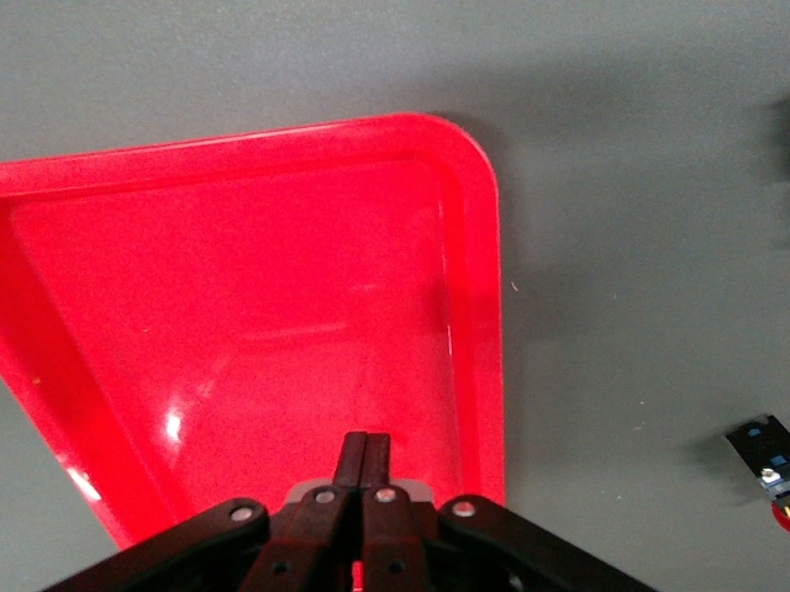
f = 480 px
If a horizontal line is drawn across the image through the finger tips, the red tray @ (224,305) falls above it.
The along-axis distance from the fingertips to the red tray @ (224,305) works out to 10 cm.
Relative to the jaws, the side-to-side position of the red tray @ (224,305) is 8 cm left.
